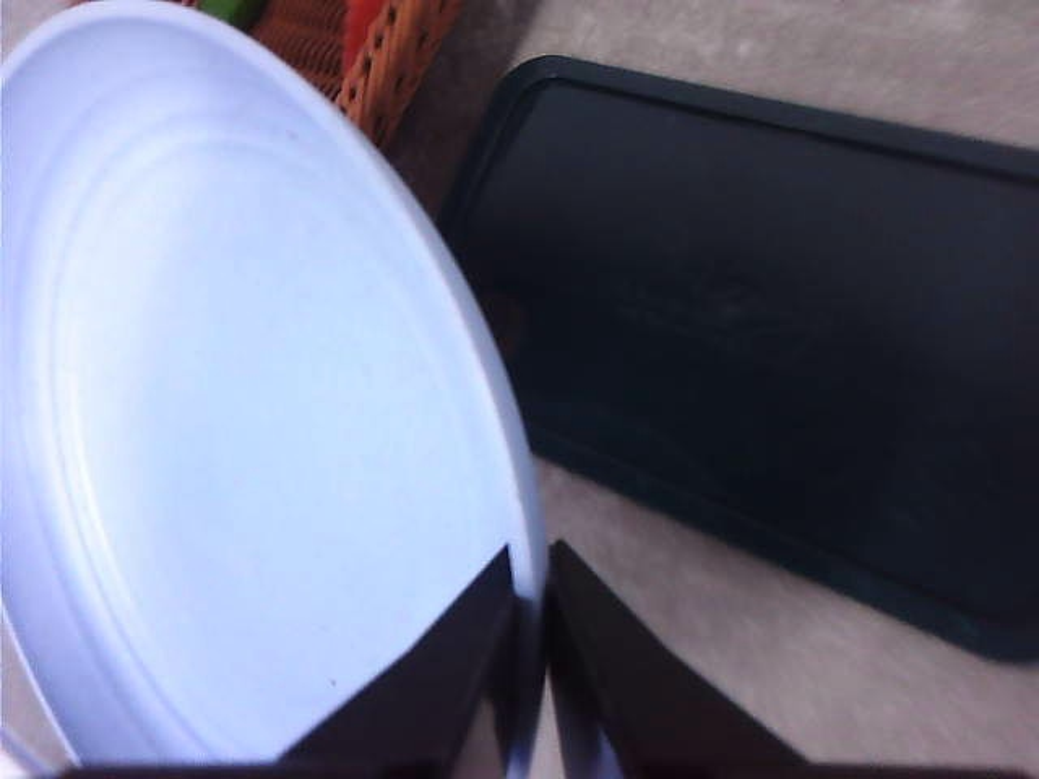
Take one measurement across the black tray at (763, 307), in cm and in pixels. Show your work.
Real span ≈ 17.0 cm
Edge pixels: (720, 535), (805, 107)
Span in pixels = sqrt((805 - 720)^2 + (535 - 107)^2) = 436 px
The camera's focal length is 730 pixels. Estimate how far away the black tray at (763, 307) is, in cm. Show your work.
Depth = focal length * real span / span in pixels = 730 * 17.0 / 436 = 28.5 cm
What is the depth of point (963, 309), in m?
0.254
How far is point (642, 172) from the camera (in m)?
0.309
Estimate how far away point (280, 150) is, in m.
0.144
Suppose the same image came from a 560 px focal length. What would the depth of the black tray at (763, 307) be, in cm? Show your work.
Depth = focal length * real span / span in pixels = 560 * 17.0 / 436 = 21.8 cm
